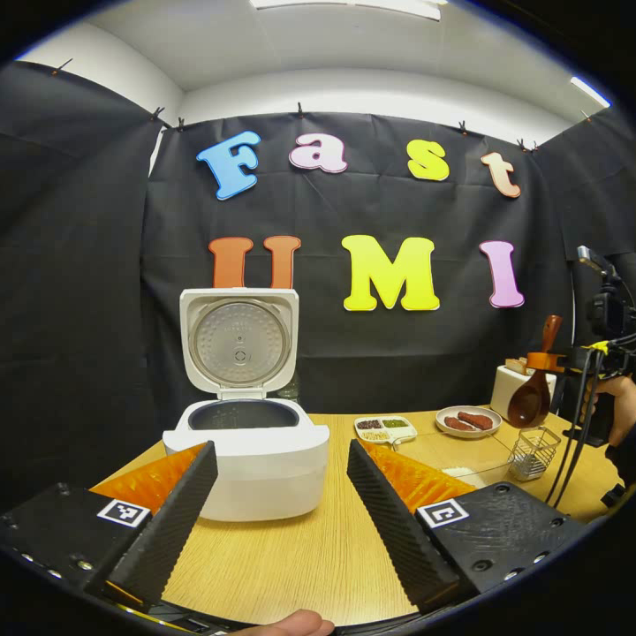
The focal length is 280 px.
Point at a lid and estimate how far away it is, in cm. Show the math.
Pixel: (242, 319)
Edge pixels: (182, 343), (296, 343)
Apparent span = 296 - 182 = 114 px
Actual span ~ 22.4 cm
Depth = focal length * actual span / apparent span = 280 * 22.4 / 114 = 55.0 cm
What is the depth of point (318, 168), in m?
0.902
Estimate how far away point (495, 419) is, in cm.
60.1
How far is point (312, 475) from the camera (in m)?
0.322
